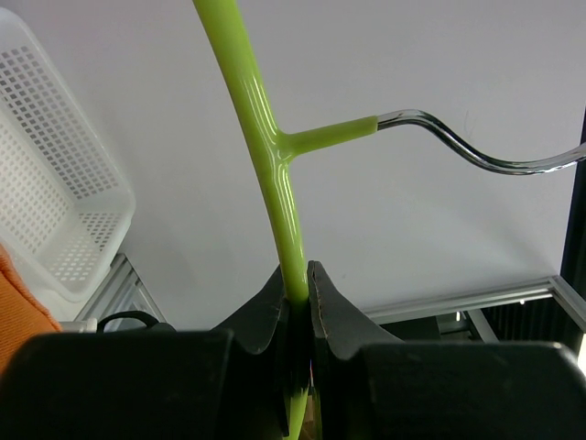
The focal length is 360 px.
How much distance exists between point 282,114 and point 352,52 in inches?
5.81

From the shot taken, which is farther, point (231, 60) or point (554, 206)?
point (554, 206)

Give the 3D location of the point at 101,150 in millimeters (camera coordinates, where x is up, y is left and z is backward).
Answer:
(121, 342, -618)

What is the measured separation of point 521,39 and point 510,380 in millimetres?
672

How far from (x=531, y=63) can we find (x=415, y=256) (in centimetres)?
40.3

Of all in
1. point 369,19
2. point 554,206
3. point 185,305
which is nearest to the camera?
point 369,19

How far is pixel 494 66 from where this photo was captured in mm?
564

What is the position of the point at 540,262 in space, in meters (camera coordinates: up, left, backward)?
(-0.091, -0.529, -0.771)

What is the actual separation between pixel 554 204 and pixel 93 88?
0.87 m

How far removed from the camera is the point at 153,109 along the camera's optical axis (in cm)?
61.1

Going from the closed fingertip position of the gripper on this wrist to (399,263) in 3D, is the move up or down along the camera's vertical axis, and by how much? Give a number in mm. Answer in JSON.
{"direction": "down", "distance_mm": 74}

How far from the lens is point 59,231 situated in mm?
613

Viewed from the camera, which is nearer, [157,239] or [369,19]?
[369,19]

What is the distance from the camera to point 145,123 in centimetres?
62.4

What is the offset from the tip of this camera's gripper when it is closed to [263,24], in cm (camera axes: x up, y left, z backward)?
(31.8, 5.4, -39.2)

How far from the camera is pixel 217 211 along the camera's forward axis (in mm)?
715

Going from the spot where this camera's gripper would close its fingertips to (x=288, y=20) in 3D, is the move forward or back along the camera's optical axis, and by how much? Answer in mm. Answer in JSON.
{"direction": "forward", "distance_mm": 389}

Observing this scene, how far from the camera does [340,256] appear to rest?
773 millimetres

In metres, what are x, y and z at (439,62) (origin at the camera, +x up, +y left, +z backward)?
(0.251, -0.226, -0.564)

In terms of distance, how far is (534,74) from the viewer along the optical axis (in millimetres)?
568

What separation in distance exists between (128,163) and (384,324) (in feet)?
2.22

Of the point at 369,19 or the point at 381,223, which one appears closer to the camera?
the point at 369,19

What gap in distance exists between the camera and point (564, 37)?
54.0 cm

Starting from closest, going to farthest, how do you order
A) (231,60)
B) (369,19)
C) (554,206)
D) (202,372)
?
(202,372) < (231,60) < (369,19) < (554,206)

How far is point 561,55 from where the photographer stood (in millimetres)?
553

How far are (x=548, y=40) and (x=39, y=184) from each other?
84.5cm

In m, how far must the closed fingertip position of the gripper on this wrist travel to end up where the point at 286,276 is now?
0.05
